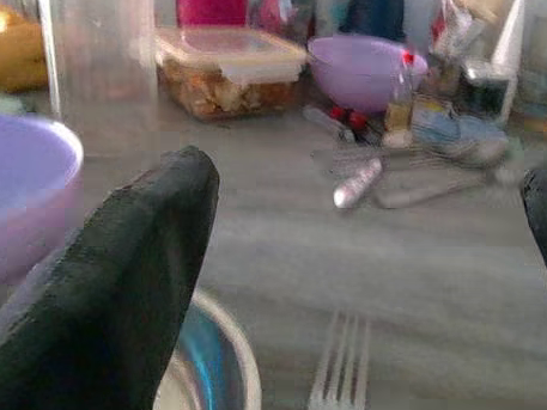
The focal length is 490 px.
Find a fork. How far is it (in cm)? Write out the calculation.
Location: (340, 378)
Endpoints: (314, 374), (367, 377)
Apparent span = √((367 − 314)² + (377 − 374)²) = 53 px
True span ≈ 2.3 cm
Distance = focal length × true span / apparent span = 490 × 2.3 / 53 = 21.3 cm
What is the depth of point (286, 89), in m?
0.491
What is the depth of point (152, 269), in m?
0.068
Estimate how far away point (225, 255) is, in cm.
28.5
